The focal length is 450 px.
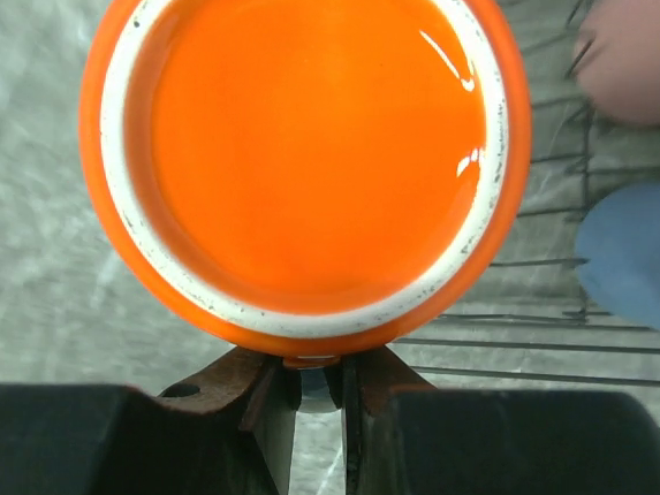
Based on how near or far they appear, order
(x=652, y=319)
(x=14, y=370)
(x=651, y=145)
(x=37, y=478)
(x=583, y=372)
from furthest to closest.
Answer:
(x=14, y=370)
(x=583, y=372)
(x=651, y=145)
(x=652, y=319)
(x=37, y=478)

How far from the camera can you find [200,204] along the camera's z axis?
0.291 ft

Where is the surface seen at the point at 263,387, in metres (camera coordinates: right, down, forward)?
(-0.012, 0.026, 0.083)

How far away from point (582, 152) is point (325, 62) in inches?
10.80

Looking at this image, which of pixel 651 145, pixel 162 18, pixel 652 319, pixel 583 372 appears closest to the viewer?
pixel 162 18

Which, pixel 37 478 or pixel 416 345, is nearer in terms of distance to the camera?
pixel 37 478

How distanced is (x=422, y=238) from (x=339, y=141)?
25 mm

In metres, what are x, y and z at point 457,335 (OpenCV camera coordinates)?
(0.096, 0.066, 0.336)

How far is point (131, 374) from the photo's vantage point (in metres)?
0.420

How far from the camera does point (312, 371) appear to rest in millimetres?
109

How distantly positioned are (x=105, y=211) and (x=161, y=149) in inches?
0.61

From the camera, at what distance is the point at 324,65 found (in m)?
0.085

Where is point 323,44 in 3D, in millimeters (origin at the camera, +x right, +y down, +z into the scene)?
(-1, -38, 84)

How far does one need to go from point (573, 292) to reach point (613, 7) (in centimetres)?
17.8

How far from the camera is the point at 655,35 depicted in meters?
0.196

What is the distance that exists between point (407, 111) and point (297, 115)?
0.82 inches

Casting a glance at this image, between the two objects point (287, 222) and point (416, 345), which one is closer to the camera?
point (287, 222)

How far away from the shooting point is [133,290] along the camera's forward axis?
1.342ft

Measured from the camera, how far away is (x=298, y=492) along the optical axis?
0.385 meters

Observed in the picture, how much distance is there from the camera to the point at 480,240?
0.086 metres

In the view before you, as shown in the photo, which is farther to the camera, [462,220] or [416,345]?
[416,345]

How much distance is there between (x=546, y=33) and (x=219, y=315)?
0.311 metres

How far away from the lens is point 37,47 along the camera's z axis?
410mm
